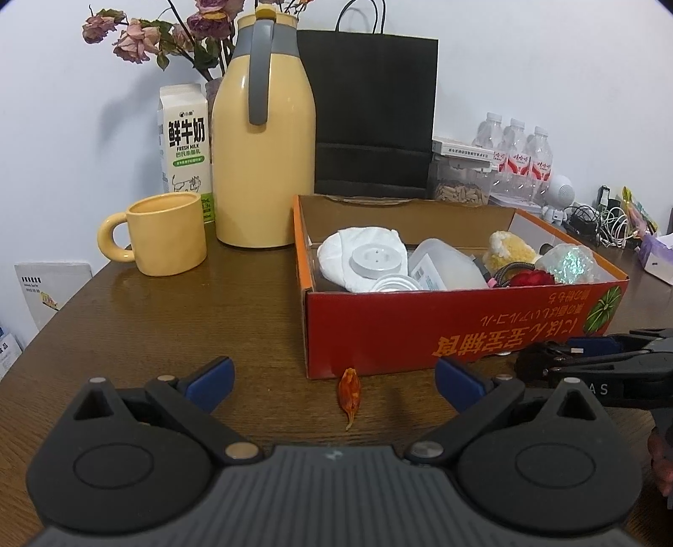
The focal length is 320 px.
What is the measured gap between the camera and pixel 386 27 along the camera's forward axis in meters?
0.47

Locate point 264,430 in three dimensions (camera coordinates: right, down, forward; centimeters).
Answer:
(-4.3, 9.2, 16.7)

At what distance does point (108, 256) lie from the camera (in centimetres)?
31.6

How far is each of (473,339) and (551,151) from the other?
2.133ft

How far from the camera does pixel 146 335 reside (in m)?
0.23

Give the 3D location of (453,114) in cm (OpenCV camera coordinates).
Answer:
(23.9, -32.5, 55.3)

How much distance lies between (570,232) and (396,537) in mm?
798

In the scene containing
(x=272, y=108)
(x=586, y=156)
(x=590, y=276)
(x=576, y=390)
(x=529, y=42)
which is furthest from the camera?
(x=586, y=156)

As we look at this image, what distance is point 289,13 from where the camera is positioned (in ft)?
1.00

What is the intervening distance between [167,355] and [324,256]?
0.504 feet

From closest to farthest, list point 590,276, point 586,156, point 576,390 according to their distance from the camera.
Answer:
point 576,390 → point 590,276 → point 586,156

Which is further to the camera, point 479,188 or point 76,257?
point 76,257

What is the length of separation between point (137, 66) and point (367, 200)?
0.59 meters

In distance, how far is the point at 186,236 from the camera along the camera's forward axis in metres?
0.32

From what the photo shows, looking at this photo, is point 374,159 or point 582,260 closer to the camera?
point 582,260

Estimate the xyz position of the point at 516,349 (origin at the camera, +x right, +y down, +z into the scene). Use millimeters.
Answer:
(148, 61, 224)

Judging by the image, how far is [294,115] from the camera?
1.108 feet

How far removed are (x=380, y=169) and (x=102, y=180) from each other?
0.64 m

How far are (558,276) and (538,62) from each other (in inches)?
23.99

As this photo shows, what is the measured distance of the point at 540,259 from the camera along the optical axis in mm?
237

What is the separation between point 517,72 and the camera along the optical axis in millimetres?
498

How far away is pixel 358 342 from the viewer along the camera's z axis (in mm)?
190

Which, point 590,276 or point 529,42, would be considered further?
point 529,42
